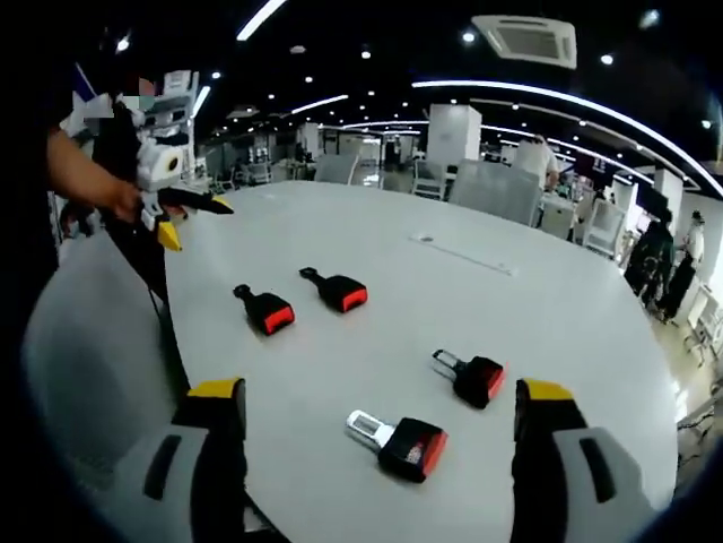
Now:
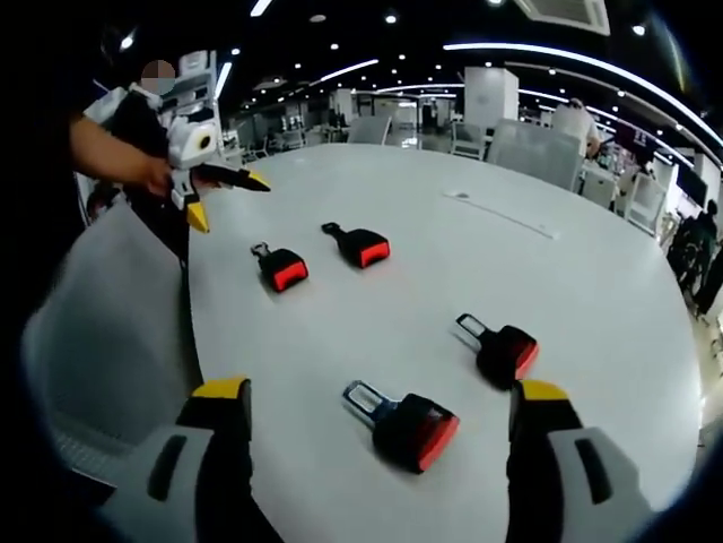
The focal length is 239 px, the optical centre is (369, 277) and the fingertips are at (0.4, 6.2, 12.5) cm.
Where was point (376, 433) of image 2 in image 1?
[380, 453]
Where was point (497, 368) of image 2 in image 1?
[472, 392]
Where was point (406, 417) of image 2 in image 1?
[403, 437]
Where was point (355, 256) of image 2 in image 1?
[336, 301]
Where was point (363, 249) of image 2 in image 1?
[344, 295]
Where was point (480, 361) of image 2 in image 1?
[457, 387]
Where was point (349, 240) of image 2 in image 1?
[329, 286]
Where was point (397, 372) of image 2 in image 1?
[387, 402]
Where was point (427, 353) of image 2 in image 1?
[410, 384]
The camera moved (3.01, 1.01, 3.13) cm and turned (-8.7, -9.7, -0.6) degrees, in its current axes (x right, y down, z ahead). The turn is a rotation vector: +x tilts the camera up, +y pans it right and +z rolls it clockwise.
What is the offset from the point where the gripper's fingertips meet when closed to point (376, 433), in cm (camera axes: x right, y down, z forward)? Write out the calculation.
Match in image 1: (380, 453)
Lens distortion: large, but it has little effect on this depth
With the camera's turn undone = (380, 453) rotated by (8.7, 9.7, 0.6) degrees = (417, 405)
Shift in x = 417 − 376 = 41 px
Pixels from centre = 417 − 369 = 48 px
Depth = (focal length × move right − pixels from centre × move ahead) / shift = (239 × 3.01 − 48 × 3.13) / 41 = (719.39 − 150.24) / 41 = 569.15 / 41 = 13.9 cm
Right of the camera ≈ 0.5 cm
Down from the camera ≈ 10.8 cm
From the fingertips = (right, down, depth) − fingertips = (0.5, 10.8, 13.9) − (0.4, 6.2, 12.5) = (0.1, 4.6, 1.4) cm
Would the fingertips close on that exact spot? no
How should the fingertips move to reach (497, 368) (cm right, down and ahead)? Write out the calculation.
Match in image 1: (472, 392)
Lens distortion: too large to triangulate
Depth ≈ 16.8 cm
Right of the camera ≈ 10.6 cm
Down from the camera ≈ 7.6 cm
From the fingertips = (right, down, depth) − fingertips = (10.6, 7.6, 16.8) − (0.4, 6.2, 12.5) = (10.2, 1.4, 4.3) cm
Would the fingertips close on that exact spot? no
